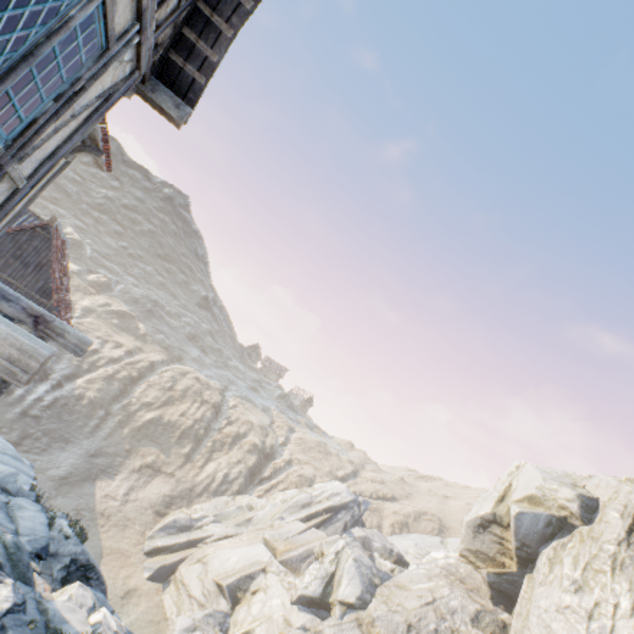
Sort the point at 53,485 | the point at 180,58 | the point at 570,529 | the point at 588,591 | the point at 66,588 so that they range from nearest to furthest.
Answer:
the point at 180,58
the point at 66,588
the point at 588,591
the point at 570,529
the point at 53,485

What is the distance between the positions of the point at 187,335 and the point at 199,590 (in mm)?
51754

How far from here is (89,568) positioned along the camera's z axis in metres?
9.83

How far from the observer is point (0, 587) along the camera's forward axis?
268 inches

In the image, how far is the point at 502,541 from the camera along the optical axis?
3037cm

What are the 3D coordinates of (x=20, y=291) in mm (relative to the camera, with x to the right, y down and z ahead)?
(-9611, -864, 15522)

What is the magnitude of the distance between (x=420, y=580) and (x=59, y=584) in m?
27.2

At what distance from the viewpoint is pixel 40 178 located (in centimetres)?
526

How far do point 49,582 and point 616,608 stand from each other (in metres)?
24.4

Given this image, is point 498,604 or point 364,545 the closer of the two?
point 498,604

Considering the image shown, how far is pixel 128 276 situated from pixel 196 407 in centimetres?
3723

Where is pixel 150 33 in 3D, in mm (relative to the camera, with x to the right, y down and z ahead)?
(-1768, -3034, 4938)

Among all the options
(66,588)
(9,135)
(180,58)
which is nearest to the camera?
(9,135)

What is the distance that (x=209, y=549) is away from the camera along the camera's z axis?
112 ft

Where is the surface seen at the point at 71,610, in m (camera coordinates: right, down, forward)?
(-3.93, 4.72, 7.77)

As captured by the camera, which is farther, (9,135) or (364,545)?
(364,545)

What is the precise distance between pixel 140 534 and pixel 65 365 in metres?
18.6

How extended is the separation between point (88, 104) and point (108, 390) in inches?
1808

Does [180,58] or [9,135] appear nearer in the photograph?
[9,135]

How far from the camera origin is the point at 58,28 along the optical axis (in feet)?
11.4

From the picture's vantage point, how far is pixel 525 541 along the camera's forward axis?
28010 millimetres

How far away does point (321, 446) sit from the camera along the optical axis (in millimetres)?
65757

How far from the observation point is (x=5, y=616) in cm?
656
